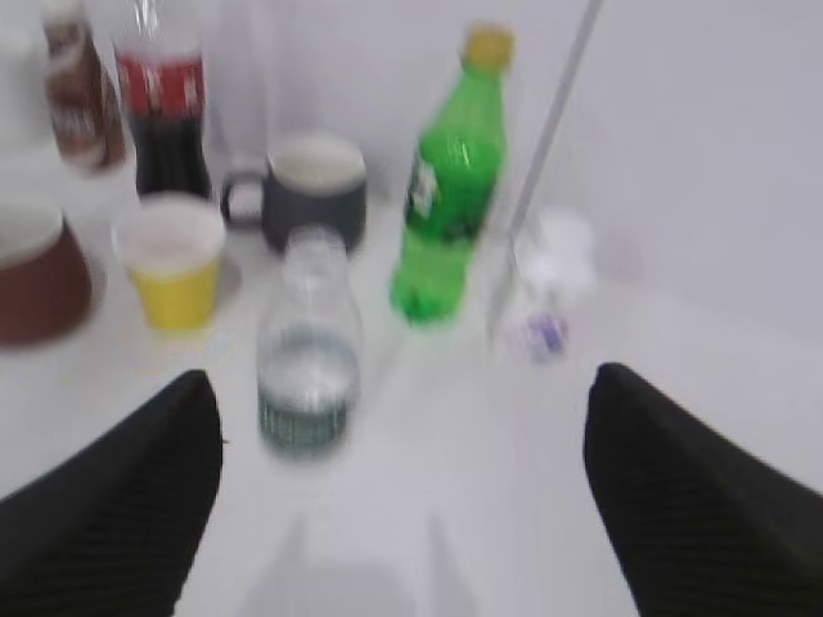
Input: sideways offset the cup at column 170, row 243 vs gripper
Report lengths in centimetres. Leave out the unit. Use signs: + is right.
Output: -16.0
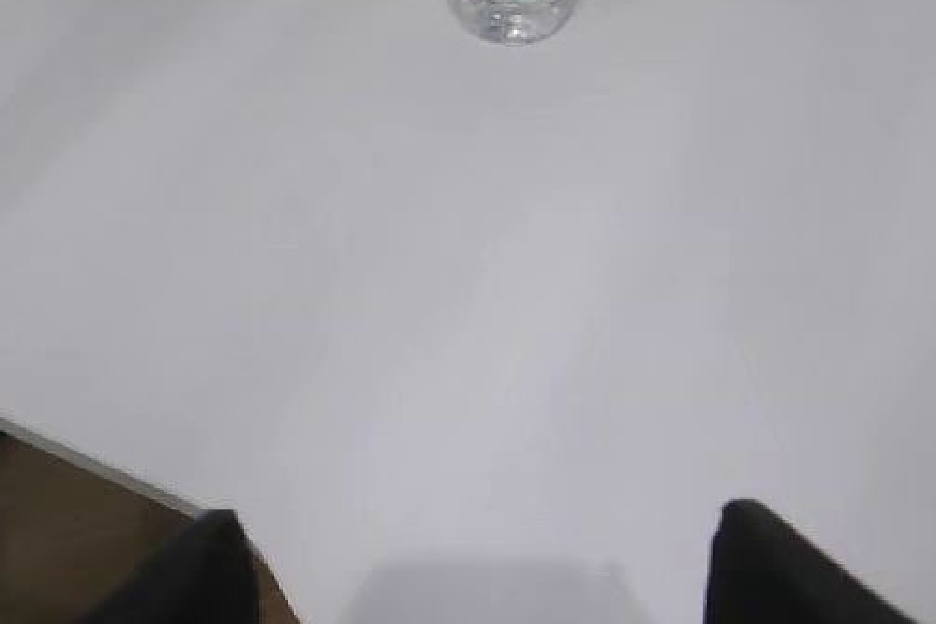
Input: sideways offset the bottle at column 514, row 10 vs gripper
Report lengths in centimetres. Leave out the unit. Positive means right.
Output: +1.9
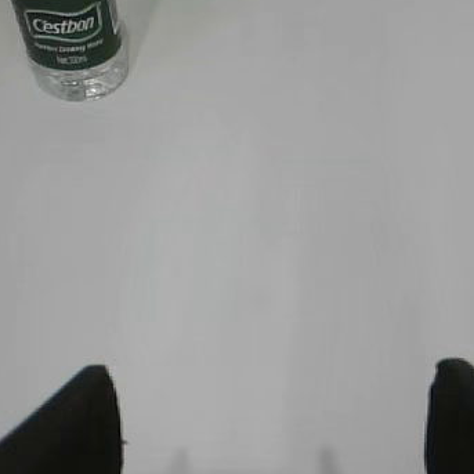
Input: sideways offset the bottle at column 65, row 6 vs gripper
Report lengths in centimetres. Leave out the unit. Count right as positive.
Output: -10.9
